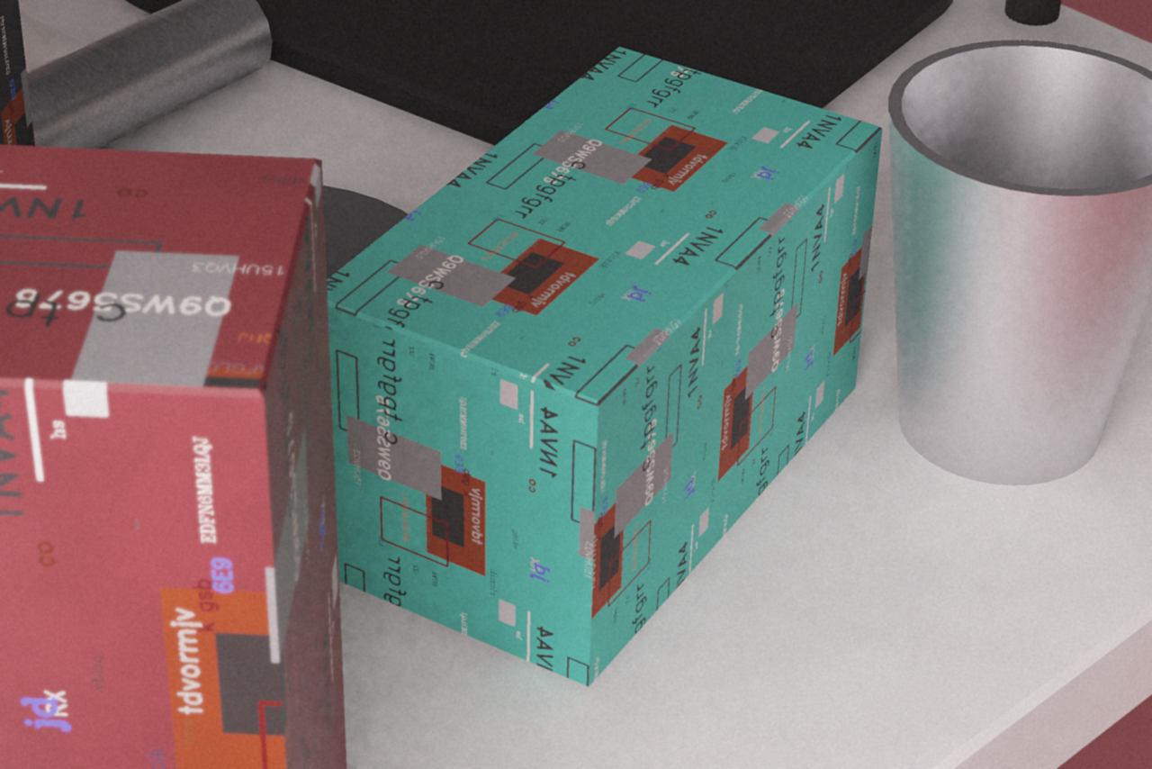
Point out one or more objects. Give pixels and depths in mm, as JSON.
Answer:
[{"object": "cup", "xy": [1017, 258], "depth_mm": 555}]

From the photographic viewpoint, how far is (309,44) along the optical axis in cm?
74.4

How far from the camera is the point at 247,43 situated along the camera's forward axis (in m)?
0.731

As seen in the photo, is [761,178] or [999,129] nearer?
[761,178]

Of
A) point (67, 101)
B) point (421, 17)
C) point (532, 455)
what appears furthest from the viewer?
point (421, 17)

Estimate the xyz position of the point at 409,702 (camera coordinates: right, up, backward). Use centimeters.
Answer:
(-3.4, -6.6, -53.6)

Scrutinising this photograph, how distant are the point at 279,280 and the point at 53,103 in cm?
34.1

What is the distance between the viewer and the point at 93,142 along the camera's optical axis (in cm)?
70.0

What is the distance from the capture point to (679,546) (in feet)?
1.837

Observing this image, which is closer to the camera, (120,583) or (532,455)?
(120,583)

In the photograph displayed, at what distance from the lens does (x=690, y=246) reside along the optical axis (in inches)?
21.39

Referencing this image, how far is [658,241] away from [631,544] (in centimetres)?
6.4

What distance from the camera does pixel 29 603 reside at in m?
0.368

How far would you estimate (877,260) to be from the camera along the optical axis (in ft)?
2.220

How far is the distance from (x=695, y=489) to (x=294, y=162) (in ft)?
0.614

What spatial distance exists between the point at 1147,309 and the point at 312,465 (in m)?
0.322

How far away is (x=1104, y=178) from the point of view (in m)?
0.602

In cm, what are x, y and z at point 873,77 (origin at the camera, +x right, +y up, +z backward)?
(8.7, 8.9, -75.6)
